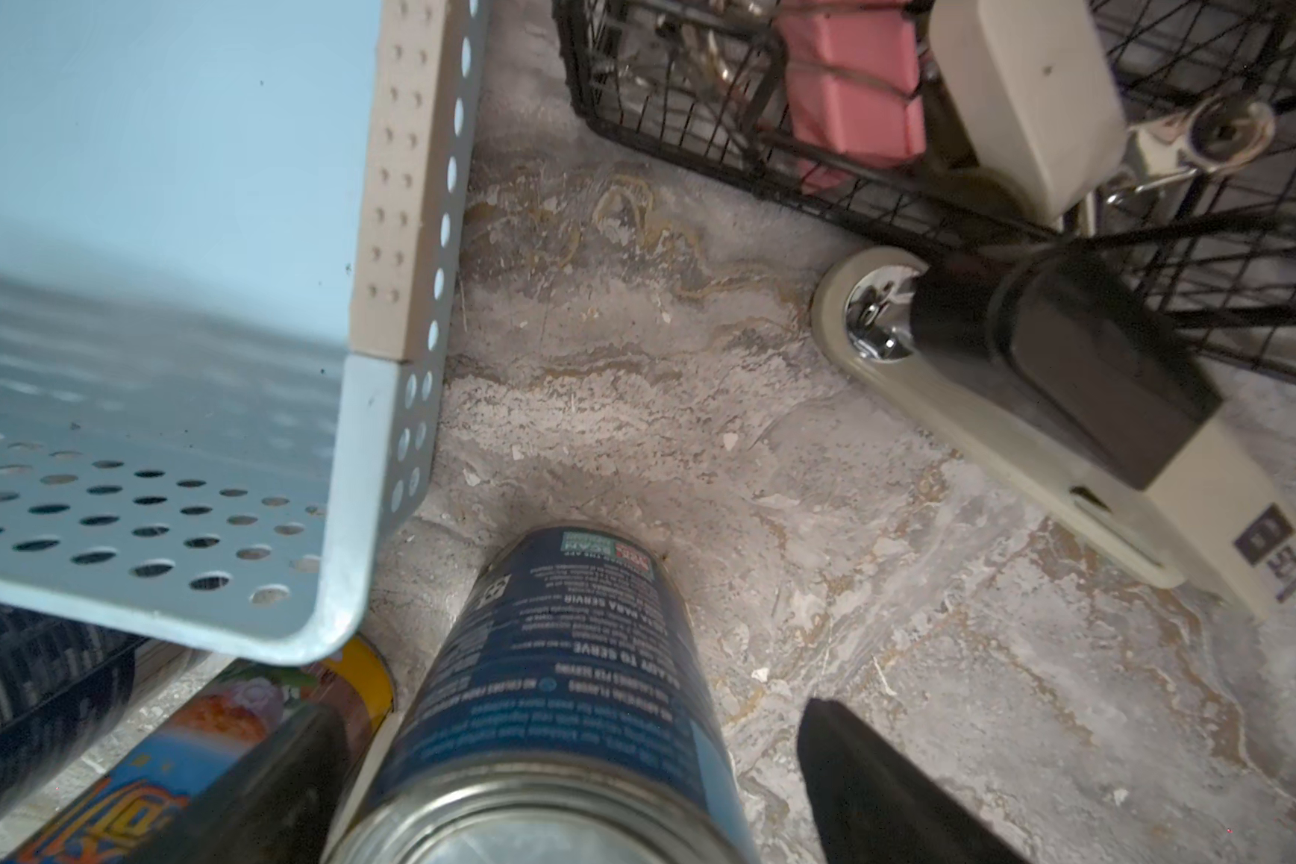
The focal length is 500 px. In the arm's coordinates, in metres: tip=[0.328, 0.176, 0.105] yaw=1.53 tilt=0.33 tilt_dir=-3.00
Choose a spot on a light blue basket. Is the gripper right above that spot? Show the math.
Light blue basket: at (160, 468)
Spot straight below the gripper: (582, 728)
Offset right in the image ≈ -0.151 m
Offset up in the image ≈ 0.030 m
Image right, in the arm's axes = (cos(yaw), sin(yaw)) = (cos(1.53), sin(1.53)) = (0.041, 0.999)
Image up, in the arm's axes = (-sin(yaw), cos(yaw)) = (-0.999, 0.041)
Move = offset right × image right + offset up × image up = -0.151 × (0.041, 0.999) + 0.030 × (-0.999, 0.041) = (-0.036, -0.150) m
New position = tip + move = (0.328, 0.176) + (-0.036, -0.150) = (0.292, 0.026) m
Distance to move = √((-0.036)² + (-0.150)²) = 0.154 m
Lined up (within 0.02 m)? 0.154 ≥ 0.02, so no
